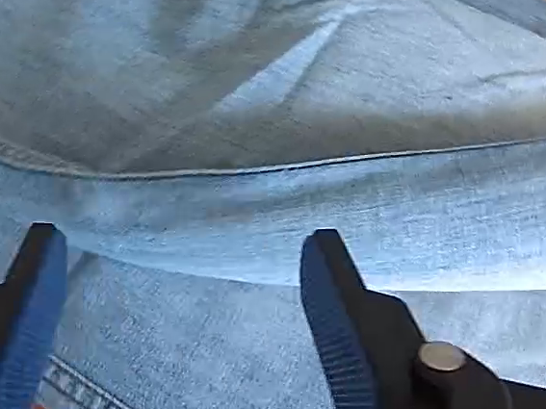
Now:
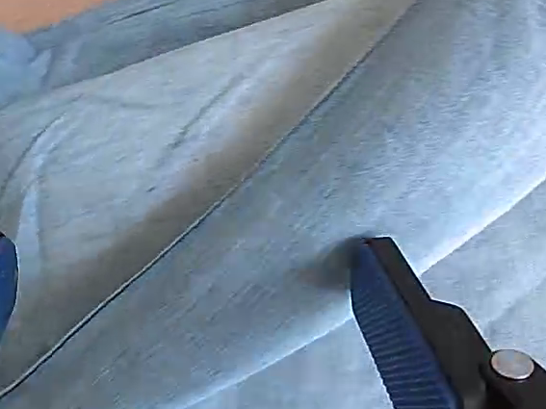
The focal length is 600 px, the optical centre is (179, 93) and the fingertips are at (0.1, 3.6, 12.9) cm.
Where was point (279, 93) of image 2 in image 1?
out of view
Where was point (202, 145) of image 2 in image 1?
[502, 95]
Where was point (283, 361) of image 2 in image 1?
[436, 293]
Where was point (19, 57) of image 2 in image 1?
out of view
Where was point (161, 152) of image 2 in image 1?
[469, 77]
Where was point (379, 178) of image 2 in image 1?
out of view
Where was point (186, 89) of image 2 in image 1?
[506, 49]
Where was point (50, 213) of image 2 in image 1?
[336, 55]
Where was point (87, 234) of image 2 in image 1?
[364, 93]
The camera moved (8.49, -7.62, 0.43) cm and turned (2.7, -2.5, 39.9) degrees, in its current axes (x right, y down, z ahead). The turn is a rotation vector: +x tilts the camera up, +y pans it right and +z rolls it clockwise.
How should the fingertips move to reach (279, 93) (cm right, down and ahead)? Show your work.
In image 1: out of view, so can't triangulate
Depth ≈ 16.6 cm
Right of the camera = (x − centre x) × depth / focal length = (279 − 179) × 16.6 / 600 = 2.8 cm
Down from the camera = (y − centre y) × depth / focal length = (93 − 93) × 16.6 / 600 = 0.0 cm
Offset = (right, down, depth) − fingertips = (2.8, 0.0, 16.6) − (0.1, 3.6, 12.9) = (2.7, -3.6, 3.7) cm
Between the fingers? no
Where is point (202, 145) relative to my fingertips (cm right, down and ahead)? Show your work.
In image 1: (502, 95)
Lens distortion: too large to triangulate
Depth ≈ 17.3 cm
Right of the camera = (x − centre x) × depth / focal length = (202 − 179) × 17.3 / 600 = 0.7 cm
Down from the camera = (y − centre y) × depth / focal length = (145 − 93) × 17.3 / 600 = 1.5 cm
Offset = (right, down, depth) − fingertips = (0.7, 1.5, 17.3) − (0.1, 3.6, 12.9) = (0.6, -2.1, 4.4) cm
Between the fingers? no
